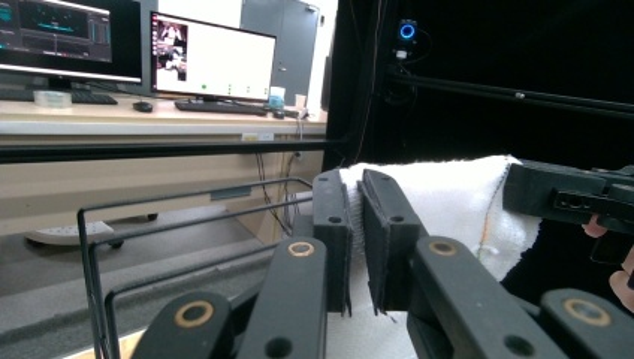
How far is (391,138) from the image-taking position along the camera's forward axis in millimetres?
1553

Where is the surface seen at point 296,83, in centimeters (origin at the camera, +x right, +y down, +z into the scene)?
(-31.5, -146.1, 490.5)

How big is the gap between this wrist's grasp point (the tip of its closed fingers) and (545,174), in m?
0.108

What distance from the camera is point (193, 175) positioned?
4.760 ft

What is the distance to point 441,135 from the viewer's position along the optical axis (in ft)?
4.541

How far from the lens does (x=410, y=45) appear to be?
4.562 ft

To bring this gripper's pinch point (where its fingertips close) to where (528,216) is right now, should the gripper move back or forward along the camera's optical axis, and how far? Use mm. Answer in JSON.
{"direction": "forward", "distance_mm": 50}

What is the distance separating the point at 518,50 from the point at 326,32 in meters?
4.115

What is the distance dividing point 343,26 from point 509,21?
0.595 metres

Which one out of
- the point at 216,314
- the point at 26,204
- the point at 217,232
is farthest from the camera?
the point at 217,232

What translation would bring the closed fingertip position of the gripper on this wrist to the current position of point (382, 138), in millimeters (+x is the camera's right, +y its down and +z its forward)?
(300, -206, 1449)

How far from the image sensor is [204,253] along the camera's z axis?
5.637 ft

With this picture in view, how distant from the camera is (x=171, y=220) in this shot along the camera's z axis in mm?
1966

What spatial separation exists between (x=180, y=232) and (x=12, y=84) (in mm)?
1004

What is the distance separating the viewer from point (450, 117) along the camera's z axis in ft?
4.382

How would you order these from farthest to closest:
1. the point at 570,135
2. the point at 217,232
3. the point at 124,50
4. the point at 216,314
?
1. the point at 217,232
2. the point at 124,50
3. the point at 570,135
4. the point at 216,314

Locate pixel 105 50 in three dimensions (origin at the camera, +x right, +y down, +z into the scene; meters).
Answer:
(-0.925, -0.565, 1.403)

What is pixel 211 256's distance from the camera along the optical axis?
170.9 cm

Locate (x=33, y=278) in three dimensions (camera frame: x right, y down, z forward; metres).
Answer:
(-1.207, 0.422, 1.369)

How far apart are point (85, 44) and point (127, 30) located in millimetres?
177

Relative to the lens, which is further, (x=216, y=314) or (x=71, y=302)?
(x=71, y=302)

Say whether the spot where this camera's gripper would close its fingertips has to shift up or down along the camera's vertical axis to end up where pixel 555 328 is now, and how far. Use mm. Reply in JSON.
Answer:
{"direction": "down", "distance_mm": 17}

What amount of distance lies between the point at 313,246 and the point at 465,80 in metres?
1.368

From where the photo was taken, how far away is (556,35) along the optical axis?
1.006 metres

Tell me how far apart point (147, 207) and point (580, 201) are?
1.489 m

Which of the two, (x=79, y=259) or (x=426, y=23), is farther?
(x=79, y=259)

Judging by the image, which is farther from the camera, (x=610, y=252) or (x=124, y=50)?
(x=124, y=50)
